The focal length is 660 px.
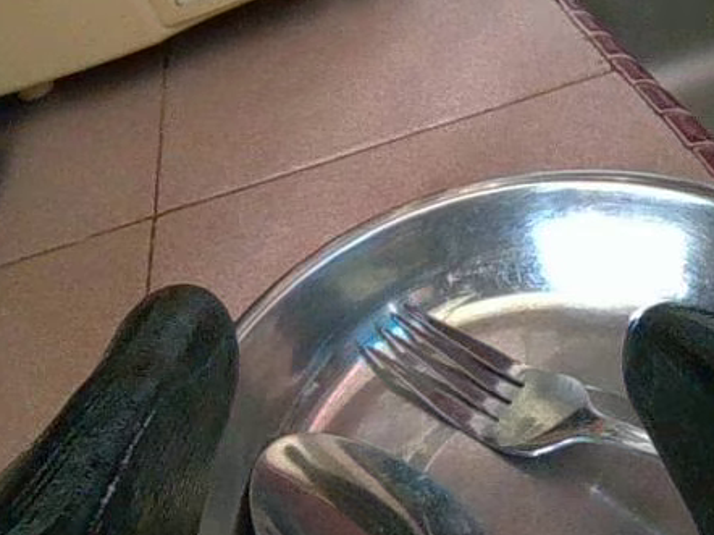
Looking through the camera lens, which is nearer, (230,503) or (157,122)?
(230,503)

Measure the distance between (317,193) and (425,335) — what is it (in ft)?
0.29

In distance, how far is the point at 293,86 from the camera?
29.6 cm

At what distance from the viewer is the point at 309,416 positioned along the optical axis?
0.545 ft

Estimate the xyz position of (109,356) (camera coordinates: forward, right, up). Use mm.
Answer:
(81, -30, -11)

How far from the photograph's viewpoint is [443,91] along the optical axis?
26.5 cm

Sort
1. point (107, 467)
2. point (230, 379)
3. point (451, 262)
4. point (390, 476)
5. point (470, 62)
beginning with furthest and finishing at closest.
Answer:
point (470, 62) → point (451, 262) → point (390, 476) → point (230, 379) → point (107, 467)

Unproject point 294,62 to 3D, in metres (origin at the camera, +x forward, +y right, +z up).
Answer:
(0.309, -0.028, 0.094)

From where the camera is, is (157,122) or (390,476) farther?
(157,122)

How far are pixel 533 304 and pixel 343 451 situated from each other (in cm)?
6.4

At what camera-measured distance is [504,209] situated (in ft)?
0.55

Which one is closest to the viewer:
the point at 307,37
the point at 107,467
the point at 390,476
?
the point at 107,467

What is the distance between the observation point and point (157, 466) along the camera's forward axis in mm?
71

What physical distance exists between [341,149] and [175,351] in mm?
184

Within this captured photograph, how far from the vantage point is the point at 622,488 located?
0.459 feet

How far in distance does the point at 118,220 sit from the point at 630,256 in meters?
0.19

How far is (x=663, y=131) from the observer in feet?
0.72

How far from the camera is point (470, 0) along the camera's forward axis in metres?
0.30

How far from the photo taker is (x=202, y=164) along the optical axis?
0.28 m

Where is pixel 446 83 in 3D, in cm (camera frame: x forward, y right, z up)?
(26.8, 3.7, 7.4)

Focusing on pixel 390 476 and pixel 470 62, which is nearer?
pixel 390 476

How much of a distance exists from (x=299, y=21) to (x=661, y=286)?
0.24 meters

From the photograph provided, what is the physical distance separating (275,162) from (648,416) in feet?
0.64
